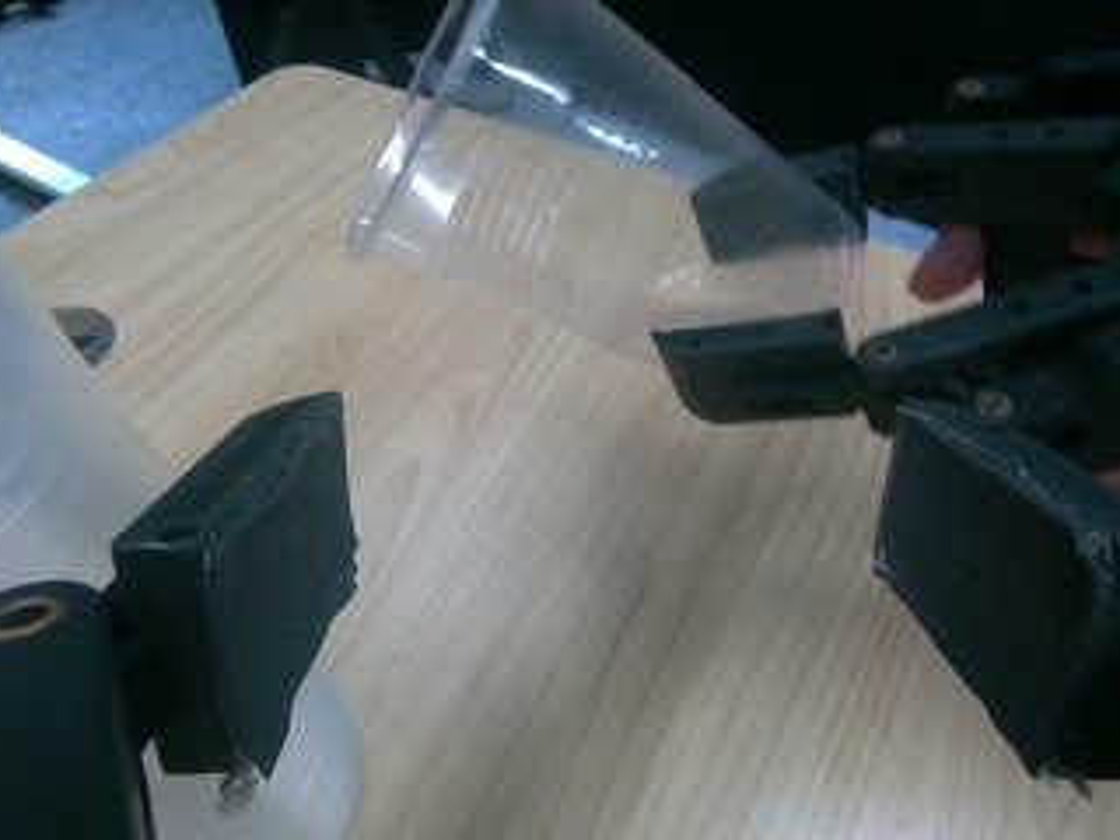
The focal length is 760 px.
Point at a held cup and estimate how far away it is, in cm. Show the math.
Pixel: (593, 211)
Edges: (587, 333), (683, 73)
Apparent size = √((683 - 587)² + (333 - 73)²) = 277 px
Physical size ≈ 5.3 cm
Depth = focal length × physical size / apparent size = 760 × 5.3 / 277 = 14.5 cm
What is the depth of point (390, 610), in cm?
24.4
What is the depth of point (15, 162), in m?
1.392
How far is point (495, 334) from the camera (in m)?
0.325
